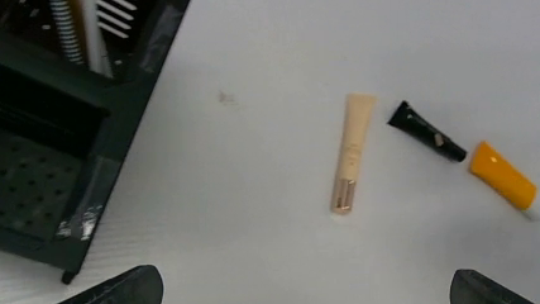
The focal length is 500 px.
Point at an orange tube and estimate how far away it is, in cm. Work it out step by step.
Location: (502, 174)
Edges: (473, 152), (532, 205)
Size in pixels = √((532 − 473)² + (205 − 152)²) = 79 px
Physical size ≈ 9.5 cm
Distance from the camera = focal length × physical size / size in pixels = 500 × 9.5 / 79 = 60.1 cm
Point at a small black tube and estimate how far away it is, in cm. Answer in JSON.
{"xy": [426, 132], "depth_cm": 51.9}
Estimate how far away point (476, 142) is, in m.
0.574
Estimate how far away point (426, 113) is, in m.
0.545
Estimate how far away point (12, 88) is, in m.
0.263
